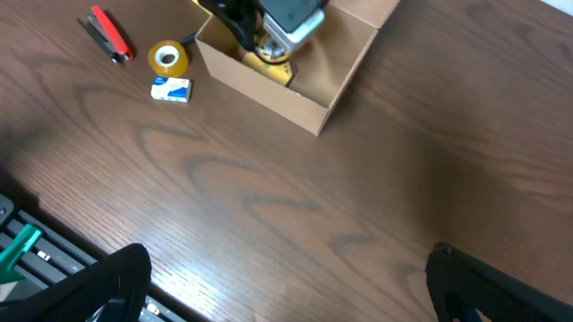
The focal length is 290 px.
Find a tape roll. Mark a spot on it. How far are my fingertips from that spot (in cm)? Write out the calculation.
Where the fingertips would meet: at (283, 266), depth ≈ 9.5 cm
Tape roll: at (167, 58), depth ≈ 44.6 cm
Ahead = object depth - fingertip depth = 44.6 - 9.5 = 35.1 cm
Right of the fingertips ≈ -17.9 cm
Down from the fingertips ≈ -19.1 cm
Distance = sqrt(ahead^2 + right^2 + down^2) = sqrt(35.1^2 + (-17.9)^2 + (-19.1)^2) = 43.8 cm
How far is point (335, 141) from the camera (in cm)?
43.5
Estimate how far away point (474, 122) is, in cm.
45.3
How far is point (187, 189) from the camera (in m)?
0.409
